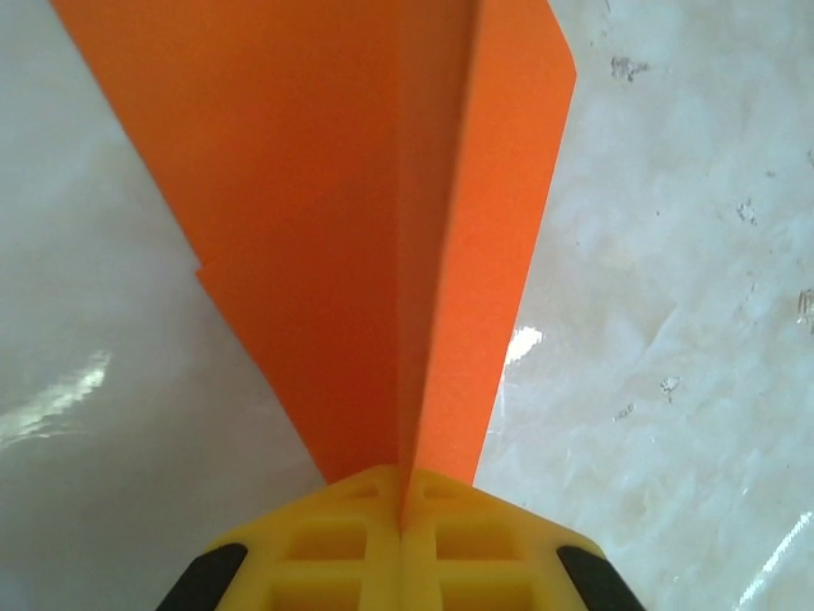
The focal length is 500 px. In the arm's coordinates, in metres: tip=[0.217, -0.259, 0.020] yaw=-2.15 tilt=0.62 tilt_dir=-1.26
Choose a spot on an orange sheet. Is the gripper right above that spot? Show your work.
Orange sheet: pixel (349, 155)
Going straight down, the gripper lands at: (386, 480)
Gap right in the image ≈ -0.008 m
Gap up in the image ≈ 0.064 m
Image right, in the arm's axes = (cos(yaw), sin(yaw)) = (cos(-2.15), sin(-2.15)) = (-0.547, -0.837)
Image up, in the arm's axes = (-sin(yaw), cos(yaw)) = (0.837, -0.547)
Move = gap right × image right + gap up × image up = -0.008 × (-0.547, -0.837) + 0.064 × (0.837, -0.547) = (0.058, -0.028) m
New position = tip + move = (0.217, -0.259) + (0.058, -0.028) = (0.275, -0.287) m
Distance to move = √(0.058² + (-0.028)²) = 0.064 m
Lined up (within 0.02 m)? 0.064 ≥ 0.02, so no
